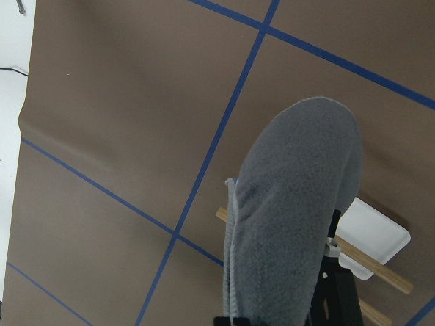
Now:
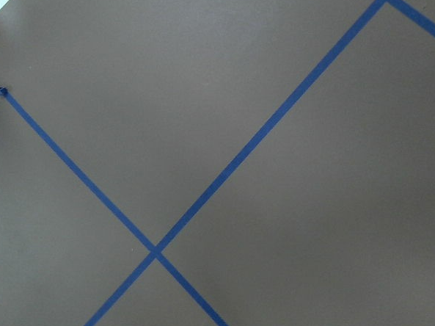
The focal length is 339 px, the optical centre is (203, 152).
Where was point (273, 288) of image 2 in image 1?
[387, 7]
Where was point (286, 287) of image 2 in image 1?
[400, 0]
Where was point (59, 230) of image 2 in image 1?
[172, 52]
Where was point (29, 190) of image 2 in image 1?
[135, 29]
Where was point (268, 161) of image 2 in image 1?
out of view
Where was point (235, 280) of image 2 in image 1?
[347, 18]
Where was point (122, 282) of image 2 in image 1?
[241, 70]
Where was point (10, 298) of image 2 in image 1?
[151, 130]
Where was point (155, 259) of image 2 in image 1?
[266, 35]
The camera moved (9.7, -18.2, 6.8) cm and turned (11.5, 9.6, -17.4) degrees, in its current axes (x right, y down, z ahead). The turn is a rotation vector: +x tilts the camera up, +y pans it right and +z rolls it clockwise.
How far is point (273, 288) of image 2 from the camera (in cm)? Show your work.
Match in image 1: (387, 7)
Lens distortion: small
Corrected for the turn = (387, 7) rotated by (-11.5, -9.6, 17.4) degrees = (334, 134)
Parallax in y = 134 - 288 = -154 px
Pixels from centre = 134 - 152 = -18 px
Depth = (focal length × move down - pixels from centre × move ahead) / parallax = (339 × (-18.2) - (-18) × 6.8) / (-154) = (-6169.8 - (-122.4)) / (-154) = -6047.4 / (-154) = 39.3 cm
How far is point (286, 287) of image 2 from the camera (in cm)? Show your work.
Match in image 1: (400, 0)
Lens distortion: small
Corrected for the turn = (400, 0) rotated by (-11.5, -9.6, 17.4) degrees = (345, 132)
Parallax in y = 132 - 287 = -155 px
Pixels from centre = 132 - 152 = -20 px
Depth = (focal length × move down - pixels from centre × move ahead) / parallax = (339 × (-18.2) - (-20) × 6.8) / (-155) = (-6169.8 - (-136)) / (-155) = -6033.8 / (-155) = 38.9 cm
